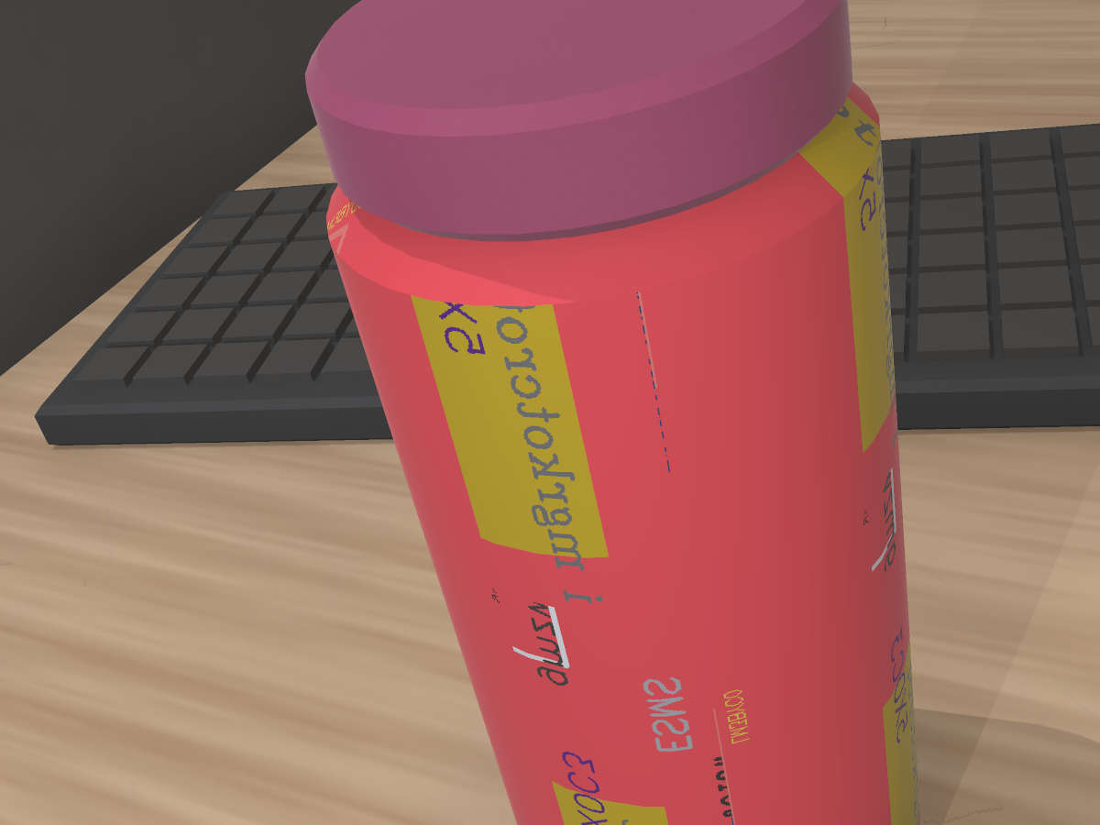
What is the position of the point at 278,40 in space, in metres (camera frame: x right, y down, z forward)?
(-0.104, -0.142, 0.525)

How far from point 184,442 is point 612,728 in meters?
0.227

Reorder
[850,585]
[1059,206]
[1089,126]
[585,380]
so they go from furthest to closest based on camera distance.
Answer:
[1089,126], [1059,206], [850,585], [585,380]

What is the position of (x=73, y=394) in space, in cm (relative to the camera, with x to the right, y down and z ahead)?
(-13.3, -0.5, 38.3)

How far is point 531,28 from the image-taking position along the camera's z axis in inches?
5.92

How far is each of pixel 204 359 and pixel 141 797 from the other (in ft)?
0.472

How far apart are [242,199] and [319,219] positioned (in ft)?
0.132

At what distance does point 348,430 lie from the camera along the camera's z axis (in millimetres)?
359

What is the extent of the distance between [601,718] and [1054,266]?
0.698 ft

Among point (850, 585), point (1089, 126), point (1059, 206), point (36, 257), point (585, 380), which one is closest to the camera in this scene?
point (585, 380)

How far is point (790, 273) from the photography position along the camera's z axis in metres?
0.145

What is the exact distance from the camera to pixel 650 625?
16.7 centimetres

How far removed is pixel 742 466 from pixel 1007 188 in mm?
248

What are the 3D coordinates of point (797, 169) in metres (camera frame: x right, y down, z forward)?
(0.026, -0.026, 0.147)

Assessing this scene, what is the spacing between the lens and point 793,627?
171mm

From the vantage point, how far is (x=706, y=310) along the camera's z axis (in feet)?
0.468

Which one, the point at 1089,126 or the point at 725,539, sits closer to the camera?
the point at 725,539

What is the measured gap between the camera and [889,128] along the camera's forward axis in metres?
0.451

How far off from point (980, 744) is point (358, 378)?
0.184 meters

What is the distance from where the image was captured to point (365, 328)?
0.536ft

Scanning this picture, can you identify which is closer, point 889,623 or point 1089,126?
point 889,623

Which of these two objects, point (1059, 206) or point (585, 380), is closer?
point (585, 380)

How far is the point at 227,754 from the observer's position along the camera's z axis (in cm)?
28.0
